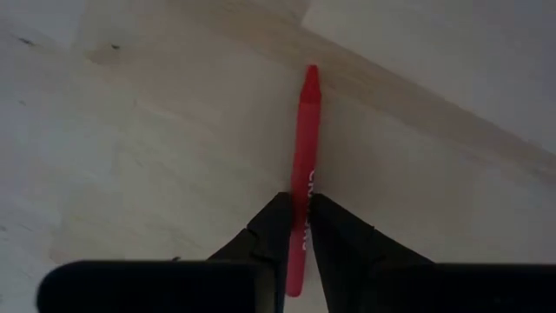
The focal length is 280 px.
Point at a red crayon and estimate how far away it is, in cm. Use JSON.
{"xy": [309, 99], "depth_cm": 10.1}
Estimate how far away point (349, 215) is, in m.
0.084
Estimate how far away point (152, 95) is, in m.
0.113
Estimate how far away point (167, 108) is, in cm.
11.3
